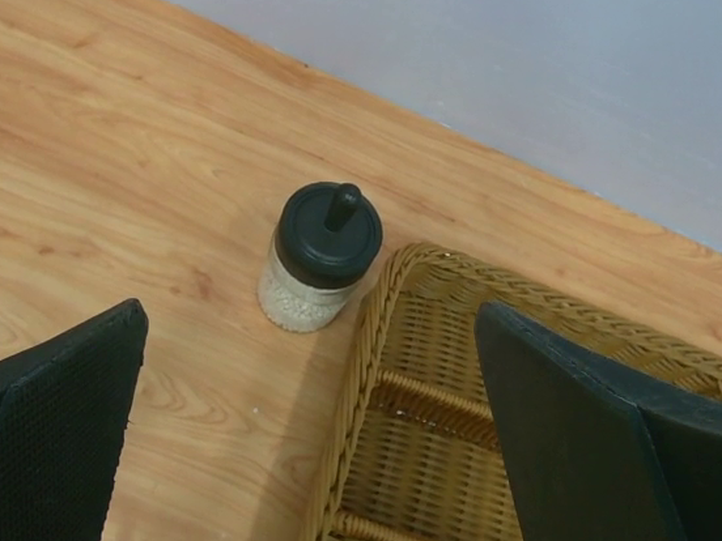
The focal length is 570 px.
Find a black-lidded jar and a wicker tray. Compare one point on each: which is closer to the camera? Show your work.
Black-lidded jar: at (327, 239), depth ≈ 32.6 cm
Wicker tray: at (411, 489), depth ≈ 37.3 cm
Compare the depths: 32.6 < 37.3
Answer: black-lidded jar
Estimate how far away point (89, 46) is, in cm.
48.7
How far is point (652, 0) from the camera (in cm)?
37.4
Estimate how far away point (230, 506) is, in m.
0.35
